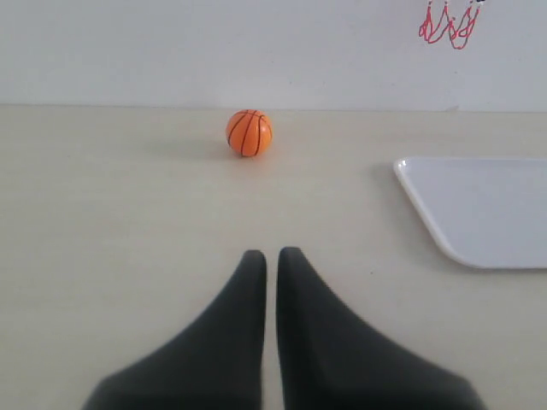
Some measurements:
<question>which one closer to camera, point (410, 63) or point (12, 156)?</question>
<answer>Point (12, 156).</answer>
<question>How far does point (302, 218) lie from the point of view of this shot?</question>
<answer>446 millimeters.</answer>
<question>Point (48, 131) or point (240, 182): which one is farther away from the camera?</question>
<answer>Point (48, 131).</answer>
<question>distance point (45, 120) and point (12, 156)</question>
<answer>115 millimeters.</answer>
